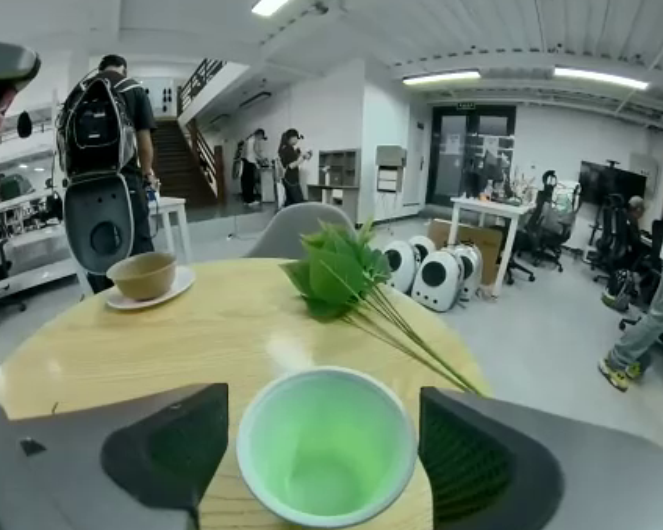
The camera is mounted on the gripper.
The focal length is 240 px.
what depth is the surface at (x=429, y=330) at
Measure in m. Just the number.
0.27
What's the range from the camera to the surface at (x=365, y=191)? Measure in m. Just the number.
3.93
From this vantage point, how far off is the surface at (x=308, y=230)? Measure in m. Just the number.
0.79
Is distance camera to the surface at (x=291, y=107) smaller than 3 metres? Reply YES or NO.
NO
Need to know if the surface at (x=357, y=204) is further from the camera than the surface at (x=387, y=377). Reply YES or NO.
YES
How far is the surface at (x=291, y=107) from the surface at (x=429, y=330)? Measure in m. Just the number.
5.31
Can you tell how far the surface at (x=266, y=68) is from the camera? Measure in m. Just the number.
3.32
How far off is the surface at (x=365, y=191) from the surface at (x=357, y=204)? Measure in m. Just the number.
0.27
